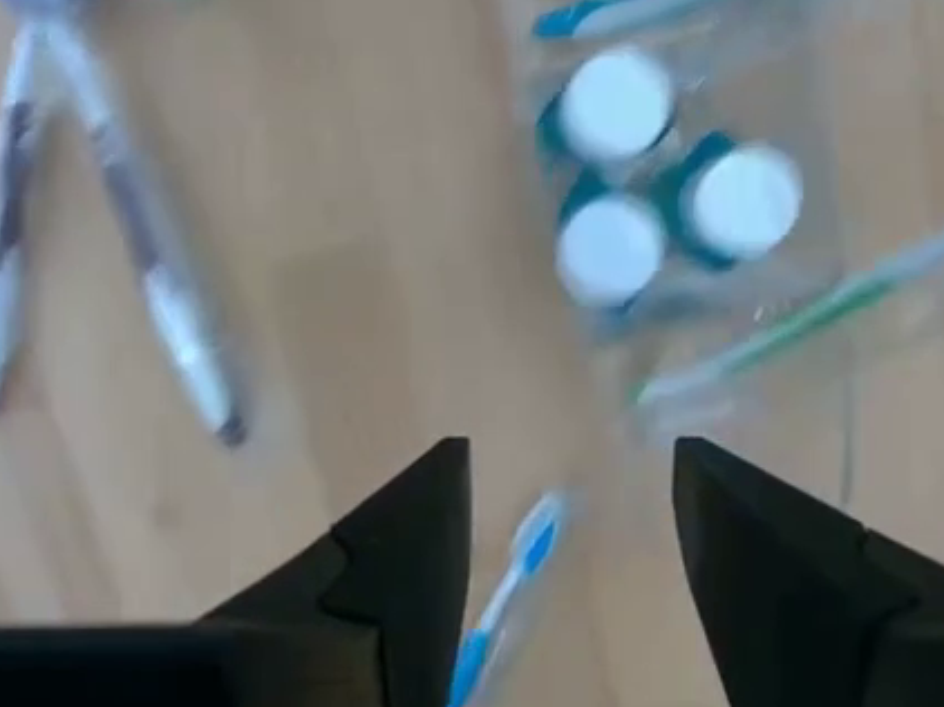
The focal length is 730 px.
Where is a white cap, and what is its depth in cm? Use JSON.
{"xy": [618, 97], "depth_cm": 15.7}
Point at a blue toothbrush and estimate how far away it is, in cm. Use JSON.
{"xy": [540, 531], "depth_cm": 27.2}
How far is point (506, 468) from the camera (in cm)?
27.3
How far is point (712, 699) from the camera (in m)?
0.287
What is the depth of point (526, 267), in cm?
25.9
